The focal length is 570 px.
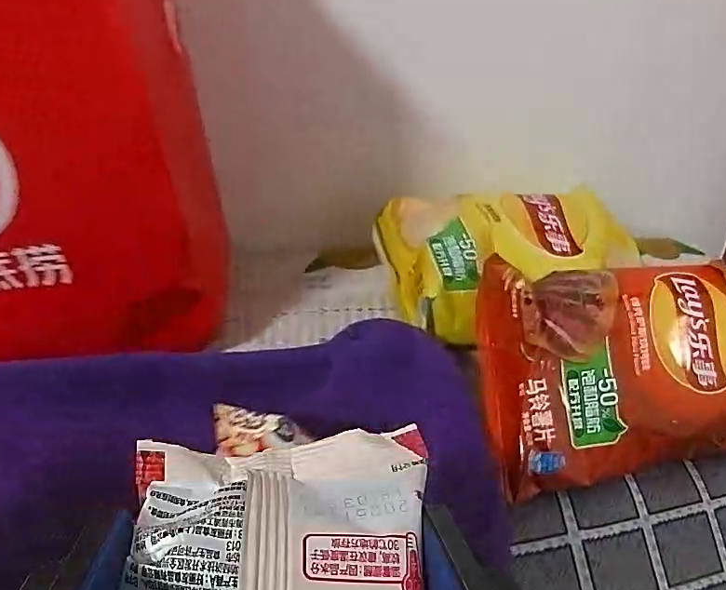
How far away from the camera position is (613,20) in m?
0.34

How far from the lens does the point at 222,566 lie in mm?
93

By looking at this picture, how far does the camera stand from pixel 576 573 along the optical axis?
0.736 ft

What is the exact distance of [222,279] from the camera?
1.149ft

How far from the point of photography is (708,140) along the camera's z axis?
1.331 feet

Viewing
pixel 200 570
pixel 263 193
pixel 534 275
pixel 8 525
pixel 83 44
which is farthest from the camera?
pixel 263 193

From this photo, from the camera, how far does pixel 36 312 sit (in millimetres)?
280

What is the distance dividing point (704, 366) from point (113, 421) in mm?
311

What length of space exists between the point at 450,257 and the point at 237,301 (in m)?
0.14

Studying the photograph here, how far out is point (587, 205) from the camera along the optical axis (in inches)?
14.09

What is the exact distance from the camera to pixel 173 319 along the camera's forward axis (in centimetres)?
30.0

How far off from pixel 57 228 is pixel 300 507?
0.692ft

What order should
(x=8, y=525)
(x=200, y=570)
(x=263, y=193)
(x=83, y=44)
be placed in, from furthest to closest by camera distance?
1. (x=263, y=193)
2. (x=8, y=525)
3. (x=83, y=44)
4. (x=200, y=570)

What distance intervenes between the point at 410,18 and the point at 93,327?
0.26m

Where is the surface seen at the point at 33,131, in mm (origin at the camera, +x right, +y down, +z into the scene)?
(-139, -76, 212)

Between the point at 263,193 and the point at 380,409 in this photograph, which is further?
the point at 263,193

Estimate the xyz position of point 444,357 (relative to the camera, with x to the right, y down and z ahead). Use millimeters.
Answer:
(40, 30, 274)

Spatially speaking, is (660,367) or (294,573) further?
(660,367)

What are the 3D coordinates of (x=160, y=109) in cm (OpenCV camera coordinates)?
(-8.6, -8.5, 23.4)

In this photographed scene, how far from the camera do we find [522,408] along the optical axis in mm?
249

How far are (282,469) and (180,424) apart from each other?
187 mm

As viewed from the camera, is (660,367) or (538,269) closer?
(660,367)

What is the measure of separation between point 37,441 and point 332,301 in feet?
0.66
